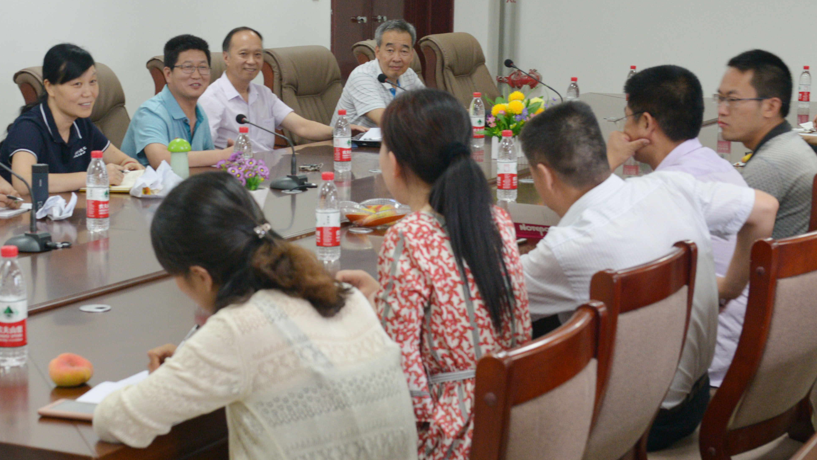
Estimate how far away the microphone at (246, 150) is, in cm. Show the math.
Edges: (236, 116), (308, 189)
Actual size across the line of sight: about 36.7 cm
Size in pixels = sqrt((308 - 236)^2 + (189 - 116)^2) = 103 px
Focal length: about 1720 px
Distance = focal length * actual size / size in pixels = 1720 * 36.7 / 103 = 612.9 cm
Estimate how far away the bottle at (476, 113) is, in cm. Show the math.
Edges: (475, 90), (480, 140)
Actual size across the line of sight: about 22.3 cm
Size in pixels = sqrt((480 - 475)^2 + (140 - 90)^2) = 50 px
Distance = focal length * actual size / size in pixels = 1720 * 22.3 / 50 = 767.1 cm
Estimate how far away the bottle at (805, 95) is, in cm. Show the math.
Edges: (804, 65), (803, 126)
Actual size across the line of sight: about 34.5 cm
Size in pixels = sqrt((804 - 803)^2 + (126 - 65)^2) = 61 px
Distance = focal length * actual size / size in pixels = 1720 * 34.5 / 61 = 972.8 cm
